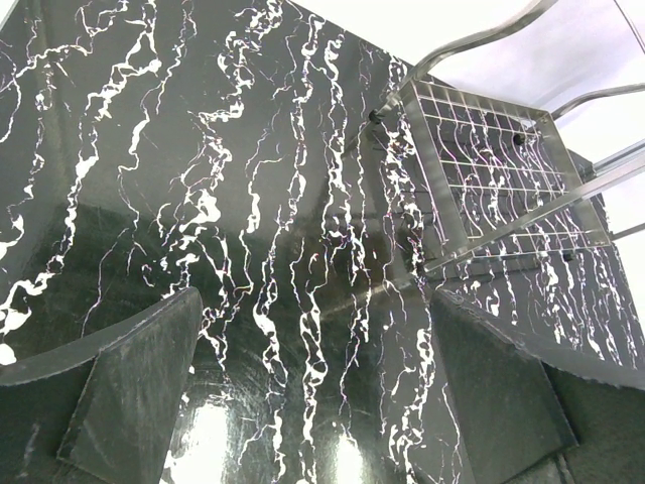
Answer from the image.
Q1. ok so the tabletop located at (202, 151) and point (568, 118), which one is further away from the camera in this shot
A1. Probably point (568, 118).

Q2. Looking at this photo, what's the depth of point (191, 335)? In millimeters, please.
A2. Maybe 136 millimeters.

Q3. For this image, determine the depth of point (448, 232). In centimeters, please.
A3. Roughly 53 centimeters.

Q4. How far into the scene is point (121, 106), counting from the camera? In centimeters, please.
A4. 43 centimeters.

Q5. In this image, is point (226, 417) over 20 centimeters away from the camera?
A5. Yes.

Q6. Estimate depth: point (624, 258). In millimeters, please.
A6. Around 853 millimeters.

